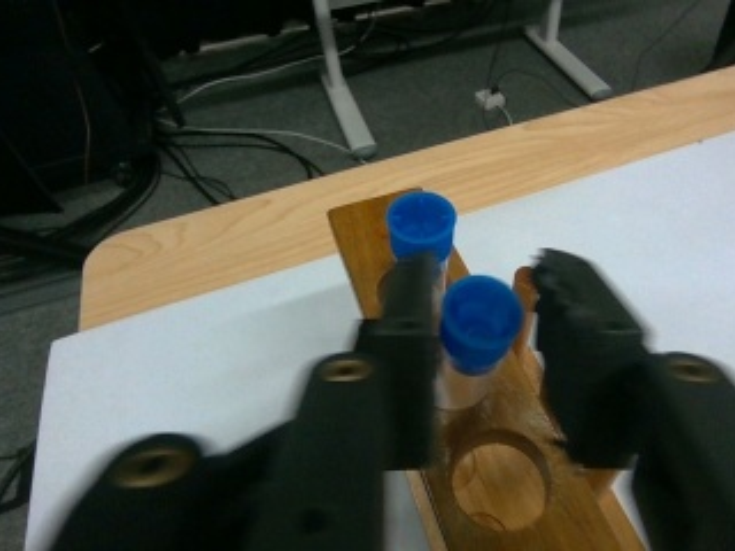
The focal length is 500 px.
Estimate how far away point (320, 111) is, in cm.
153.1
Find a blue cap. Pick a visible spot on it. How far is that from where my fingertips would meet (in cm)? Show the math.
Where the fingertips would meet: pixel (483, 309), depth ~ 11.4 cm
Blue cap: pixel (478, 308), depth ~ 9.4 cm
Ahead = object depth - fingertip depth = 9.4 - 11.4 = -2.0 cm
Right of the fingertips ~ -0.2 cm
Down from the fingertips ~ -0.1 cm
Total distance = sqrt(ahead**2 + right**2 + down**2) = sqrt((-2.0)**2 + (-0.2)**2 + (-0.1)**2) = 2.0 cm
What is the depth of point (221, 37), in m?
1.798
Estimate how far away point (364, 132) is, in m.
1.398
